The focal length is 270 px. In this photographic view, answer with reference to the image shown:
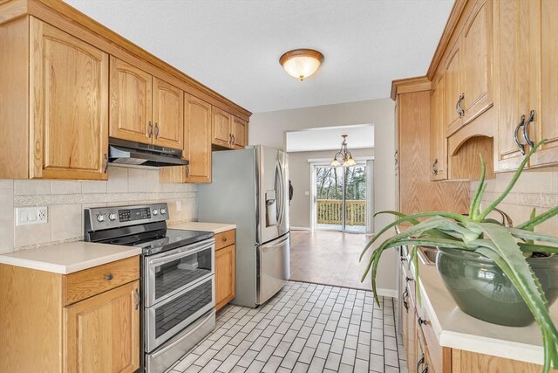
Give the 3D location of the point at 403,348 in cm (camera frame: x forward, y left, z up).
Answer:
(212, -98, -128)

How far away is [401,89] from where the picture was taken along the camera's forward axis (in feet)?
8.72

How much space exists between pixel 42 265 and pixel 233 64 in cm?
192

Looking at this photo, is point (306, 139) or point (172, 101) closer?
point (172, 101)

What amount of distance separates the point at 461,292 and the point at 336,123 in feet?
9.16

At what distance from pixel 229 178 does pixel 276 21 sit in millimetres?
1660

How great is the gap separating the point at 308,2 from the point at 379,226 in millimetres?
2579

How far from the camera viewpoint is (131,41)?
1965 millimetres

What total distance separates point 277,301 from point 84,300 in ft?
6.54

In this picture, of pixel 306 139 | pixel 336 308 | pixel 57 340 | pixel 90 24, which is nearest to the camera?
pixel 57 340

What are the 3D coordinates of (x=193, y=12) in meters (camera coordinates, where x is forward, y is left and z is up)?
(1.62, 0.51, 1.05)

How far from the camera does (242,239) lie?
2.87m

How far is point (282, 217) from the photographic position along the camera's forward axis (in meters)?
3.28

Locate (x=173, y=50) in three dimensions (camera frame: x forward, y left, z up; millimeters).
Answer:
(2088, 827, 1061)

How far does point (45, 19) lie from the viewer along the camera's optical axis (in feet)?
5.02

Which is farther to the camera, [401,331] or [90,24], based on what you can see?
[401,331]

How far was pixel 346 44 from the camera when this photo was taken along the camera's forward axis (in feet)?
6.51

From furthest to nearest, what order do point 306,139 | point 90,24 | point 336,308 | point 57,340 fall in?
1. point 306,139
2. point 336,308
3. point 90,24
4. point 57,340

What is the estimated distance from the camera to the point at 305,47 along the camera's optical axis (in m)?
2.03

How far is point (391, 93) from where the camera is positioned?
2973 millimetres

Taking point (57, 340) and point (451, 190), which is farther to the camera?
point (451, 190)

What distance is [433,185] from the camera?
2.55 meters

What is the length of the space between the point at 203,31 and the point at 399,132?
6.48 ft
